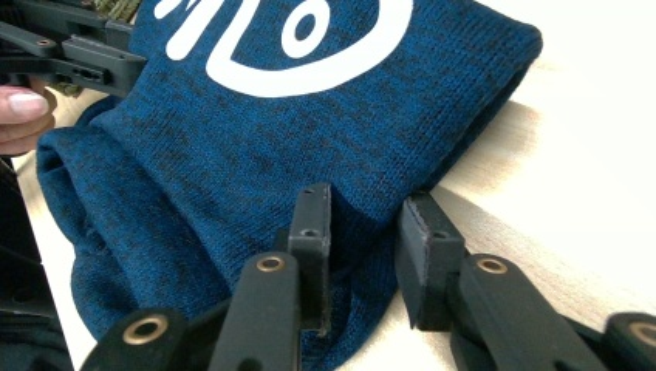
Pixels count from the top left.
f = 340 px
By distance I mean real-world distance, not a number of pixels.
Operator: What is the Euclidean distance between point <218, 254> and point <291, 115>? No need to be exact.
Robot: 50 mm
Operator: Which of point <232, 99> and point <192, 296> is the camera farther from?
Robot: point <232, 99>
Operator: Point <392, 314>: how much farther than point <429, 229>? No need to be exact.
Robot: 20 mm
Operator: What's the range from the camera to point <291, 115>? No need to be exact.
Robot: 111 mm
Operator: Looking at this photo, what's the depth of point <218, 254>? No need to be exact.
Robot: 105 mm
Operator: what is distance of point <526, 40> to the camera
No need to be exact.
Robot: 77 mm
